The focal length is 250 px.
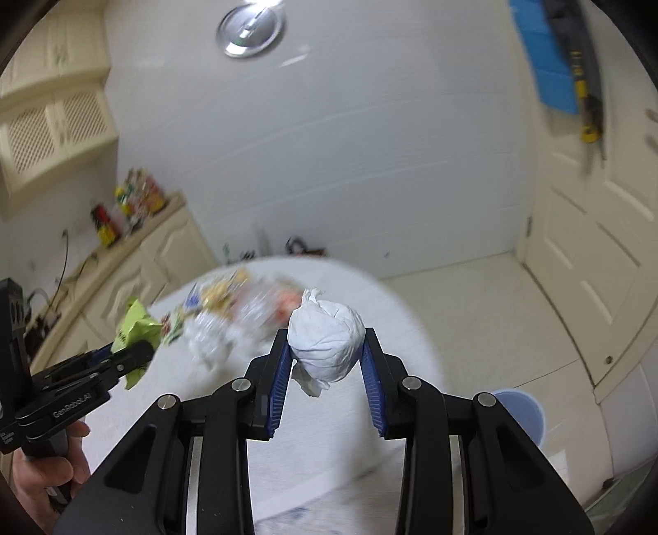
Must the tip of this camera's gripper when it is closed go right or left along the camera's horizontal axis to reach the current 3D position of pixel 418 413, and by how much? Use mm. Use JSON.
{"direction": "right", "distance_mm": 26}

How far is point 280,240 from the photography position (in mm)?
1245

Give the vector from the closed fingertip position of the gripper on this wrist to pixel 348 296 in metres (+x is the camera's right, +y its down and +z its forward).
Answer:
(0.032, -0.003, 0.189)

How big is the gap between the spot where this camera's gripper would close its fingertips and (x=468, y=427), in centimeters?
8.5

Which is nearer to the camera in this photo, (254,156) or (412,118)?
(412,118)

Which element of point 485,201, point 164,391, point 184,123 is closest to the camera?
point 164,391

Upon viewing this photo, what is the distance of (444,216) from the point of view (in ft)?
3.616

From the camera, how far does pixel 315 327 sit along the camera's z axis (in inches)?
4.17

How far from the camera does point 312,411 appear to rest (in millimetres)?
207

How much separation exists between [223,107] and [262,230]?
62.4 cm

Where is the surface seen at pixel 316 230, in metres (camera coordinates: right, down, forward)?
(-0.027, -0.191, 1.199)

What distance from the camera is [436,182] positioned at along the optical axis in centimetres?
100.7

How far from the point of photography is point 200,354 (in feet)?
0.915

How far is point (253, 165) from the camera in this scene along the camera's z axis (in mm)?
1018

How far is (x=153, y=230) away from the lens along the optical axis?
91.0 centimetres

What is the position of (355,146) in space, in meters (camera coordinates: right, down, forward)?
(0.135, -0.509, 0.948)

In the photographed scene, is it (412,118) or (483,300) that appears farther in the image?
(483,300)

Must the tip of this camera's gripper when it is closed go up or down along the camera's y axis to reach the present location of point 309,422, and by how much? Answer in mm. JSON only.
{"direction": "down", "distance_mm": 100}

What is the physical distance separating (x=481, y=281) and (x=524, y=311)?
0.289 metres

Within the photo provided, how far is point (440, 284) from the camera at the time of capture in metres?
1.191

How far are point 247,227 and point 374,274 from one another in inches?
27.62

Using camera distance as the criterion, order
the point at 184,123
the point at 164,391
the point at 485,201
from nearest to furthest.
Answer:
the point at 164,391, the point at 184,123, the point at 485,201

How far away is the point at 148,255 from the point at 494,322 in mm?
1508

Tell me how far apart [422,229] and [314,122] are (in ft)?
2.298

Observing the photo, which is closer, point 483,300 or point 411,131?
point 411,131

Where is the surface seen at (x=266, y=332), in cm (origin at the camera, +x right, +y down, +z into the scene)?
(-6.1, 6.8, 26.7)

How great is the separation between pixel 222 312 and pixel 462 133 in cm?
111.4
